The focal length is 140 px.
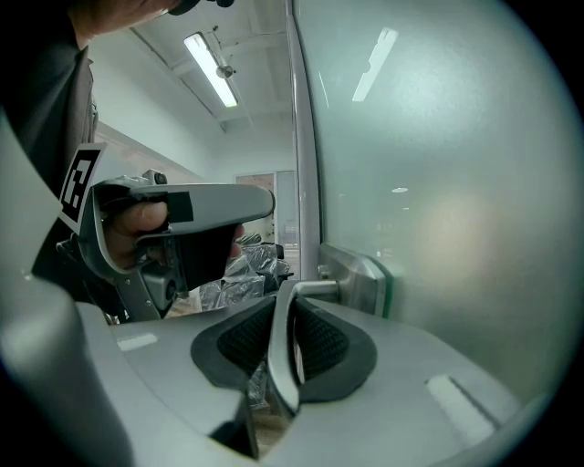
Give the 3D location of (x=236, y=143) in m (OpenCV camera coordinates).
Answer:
(-1.472, -2.528, 3.397)

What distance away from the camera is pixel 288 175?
351.2 cm

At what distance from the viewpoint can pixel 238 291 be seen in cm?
101.2

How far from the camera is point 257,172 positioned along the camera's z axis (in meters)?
3.506

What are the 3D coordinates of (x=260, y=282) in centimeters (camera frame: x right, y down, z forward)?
(-23.2, 41.0, 109.0)

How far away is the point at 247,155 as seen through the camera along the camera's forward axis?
11.348 ft

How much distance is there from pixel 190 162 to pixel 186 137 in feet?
1.754

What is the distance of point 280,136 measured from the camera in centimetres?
338.6

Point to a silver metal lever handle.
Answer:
(279, 351)

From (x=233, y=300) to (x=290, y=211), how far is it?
291.0cm

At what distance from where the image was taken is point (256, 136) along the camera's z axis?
11.080 ft

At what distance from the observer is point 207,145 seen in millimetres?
2837

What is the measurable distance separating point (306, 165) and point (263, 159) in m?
3.810

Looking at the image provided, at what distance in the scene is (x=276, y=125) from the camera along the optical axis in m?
3.318
